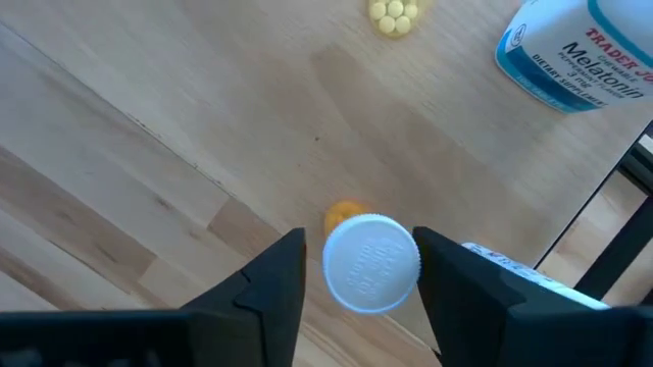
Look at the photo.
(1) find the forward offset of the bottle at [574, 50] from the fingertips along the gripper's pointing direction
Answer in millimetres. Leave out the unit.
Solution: 23
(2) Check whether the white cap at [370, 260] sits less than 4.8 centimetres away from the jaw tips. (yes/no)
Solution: yes
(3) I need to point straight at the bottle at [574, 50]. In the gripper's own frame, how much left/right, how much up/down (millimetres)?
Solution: right by 70 and up by 59
